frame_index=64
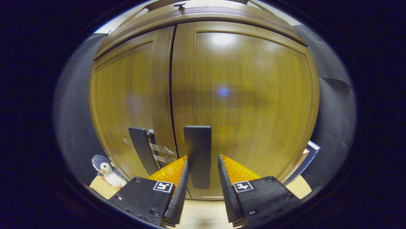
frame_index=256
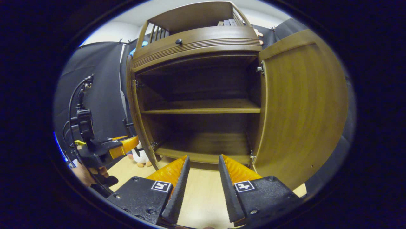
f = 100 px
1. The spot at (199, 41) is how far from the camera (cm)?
26.4 centimetres
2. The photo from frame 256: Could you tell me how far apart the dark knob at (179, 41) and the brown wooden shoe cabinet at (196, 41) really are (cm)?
6.3 centimetres
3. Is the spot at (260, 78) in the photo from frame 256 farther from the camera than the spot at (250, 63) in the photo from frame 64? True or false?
True
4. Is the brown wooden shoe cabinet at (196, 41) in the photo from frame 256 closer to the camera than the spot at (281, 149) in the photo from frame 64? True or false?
False
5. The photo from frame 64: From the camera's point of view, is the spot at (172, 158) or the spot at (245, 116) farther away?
The spot at (172, 158)
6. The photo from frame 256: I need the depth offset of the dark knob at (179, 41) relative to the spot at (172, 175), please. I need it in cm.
17.4 centimetres
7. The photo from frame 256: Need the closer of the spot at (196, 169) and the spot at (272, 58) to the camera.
The spot at (272, 58)
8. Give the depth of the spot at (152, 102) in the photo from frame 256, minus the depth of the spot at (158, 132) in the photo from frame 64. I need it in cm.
36.5 centimetres
